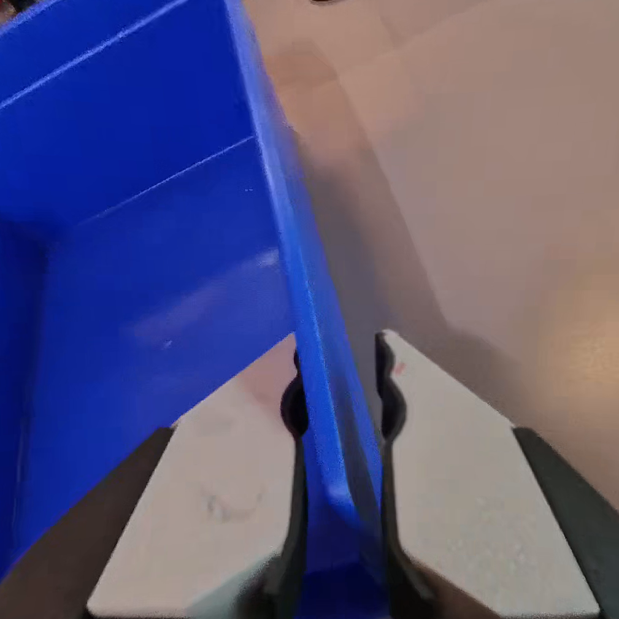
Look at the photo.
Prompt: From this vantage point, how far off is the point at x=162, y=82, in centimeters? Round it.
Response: About 29 centimeters

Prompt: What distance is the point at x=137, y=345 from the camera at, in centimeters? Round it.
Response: About 27 centimeters

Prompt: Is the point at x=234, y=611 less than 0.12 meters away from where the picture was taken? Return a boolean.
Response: True

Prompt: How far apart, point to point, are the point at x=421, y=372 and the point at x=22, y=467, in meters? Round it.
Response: About 0.23 meters

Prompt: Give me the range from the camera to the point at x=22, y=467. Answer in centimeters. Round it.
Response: About 25 centimeters

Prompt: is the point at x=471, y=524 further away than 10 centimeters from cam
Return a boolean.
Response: False

